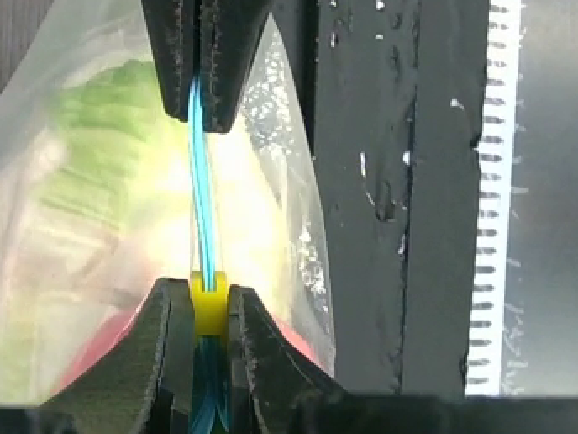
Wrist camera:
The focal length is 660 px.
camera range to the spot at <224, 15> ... 11.1 centimetres
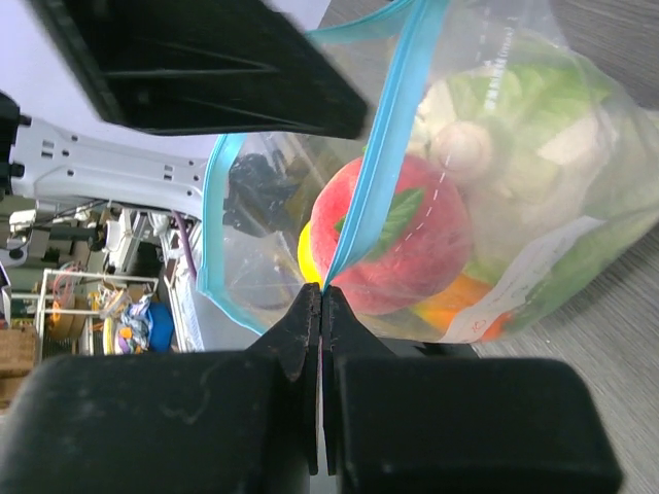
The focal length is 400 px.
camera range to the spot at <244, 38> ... 10.6 centimetres
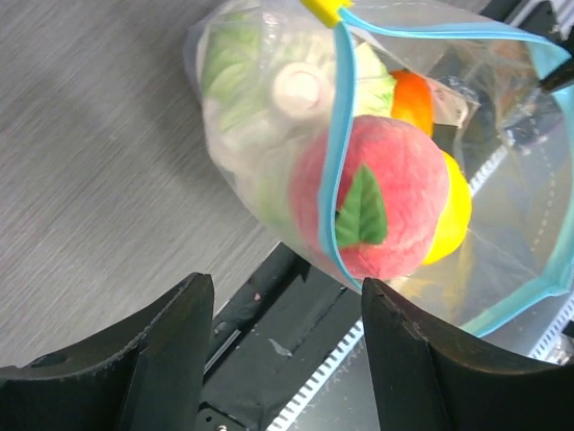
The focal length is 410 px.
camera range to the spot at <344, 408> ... 49.1 centimetres
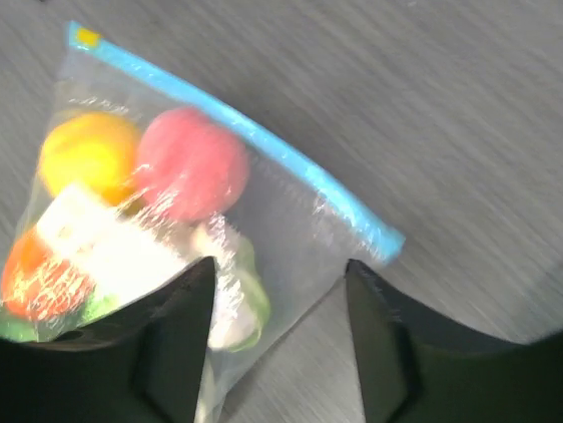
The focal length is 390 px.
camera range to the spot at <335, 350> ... 30.3 centimetres
